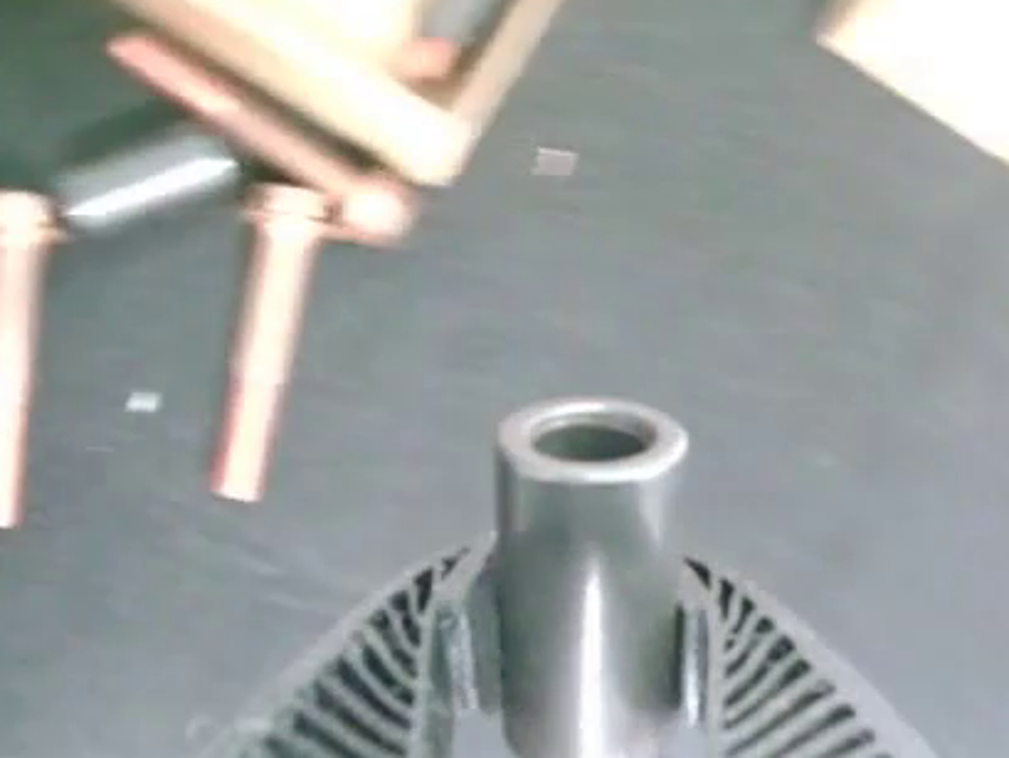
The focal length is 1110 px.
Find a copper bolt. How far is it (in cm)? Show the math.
Location: (13, 225)
Endpoints: (11, 191), (11, 527)
Size in pixels = 527 - 191 = 336 px
True size: about 7.5 cm
Distance from the camera = focal length * true size / size in pixels = 1110 * 7.5 / 336 = 24.8 cm
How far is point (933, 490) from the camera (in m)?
0.32
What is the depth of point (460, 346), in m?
0.28
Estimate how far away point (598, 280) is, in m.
0.29
